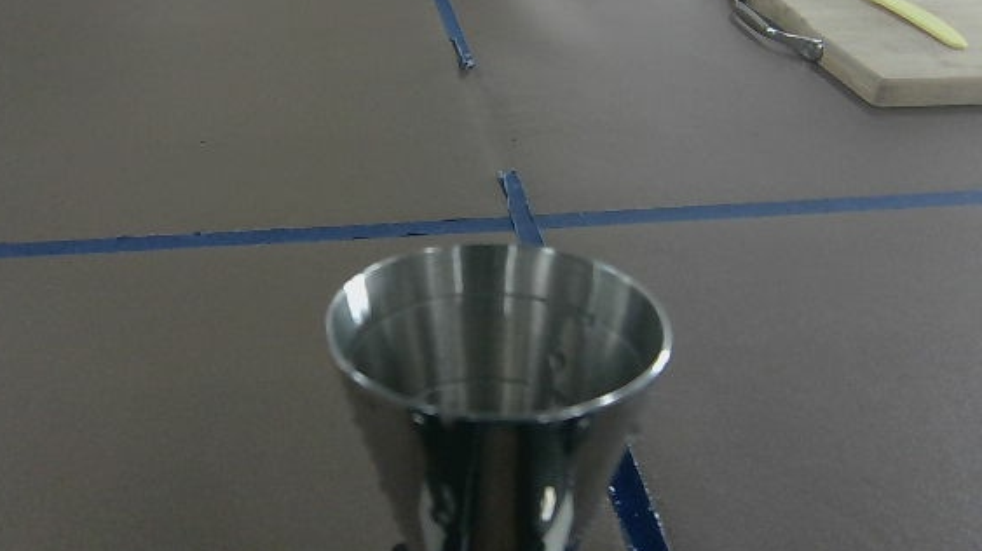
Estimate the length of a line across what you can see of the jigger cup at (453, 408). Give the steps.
Real span ≈ 5.3 cm
Endpoints: (353, 408), (637, 408)
Span in the image = 637 - 353 = 284 px
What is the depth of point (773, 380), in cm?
26.6
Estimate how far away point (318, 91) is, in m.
0.451
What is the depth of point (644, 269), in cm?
31.6
